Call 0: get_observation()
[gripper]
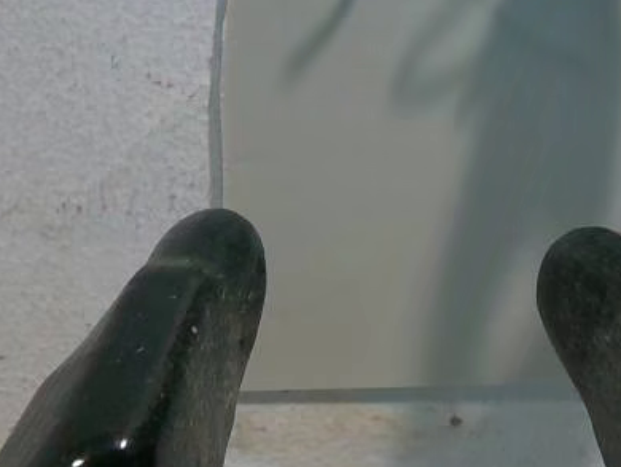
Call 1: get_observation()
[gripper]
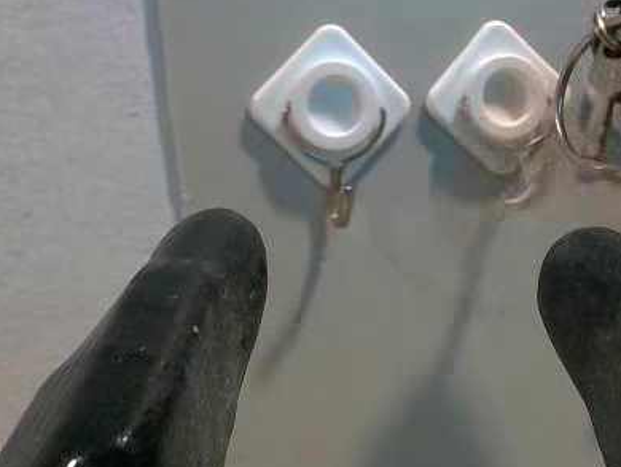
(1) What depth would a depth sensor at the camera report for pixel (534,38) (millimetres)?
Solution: 199 mm
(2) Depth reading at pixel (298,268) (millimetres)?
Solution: 207 mm
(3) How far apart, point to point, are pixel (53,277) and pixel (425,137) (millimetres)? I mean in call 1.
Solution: 121 mm
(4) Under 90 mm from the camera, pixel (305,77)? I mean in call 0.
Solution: no
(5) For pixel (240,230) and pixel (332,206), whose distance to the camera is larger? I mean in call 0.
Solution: pixel (332,206)
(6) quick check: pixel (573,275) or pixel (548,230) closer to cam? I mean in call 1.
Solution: pixel (573,275)
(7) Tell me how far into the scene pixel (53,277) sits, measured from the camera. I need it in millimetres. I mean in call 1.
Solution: 202 mm
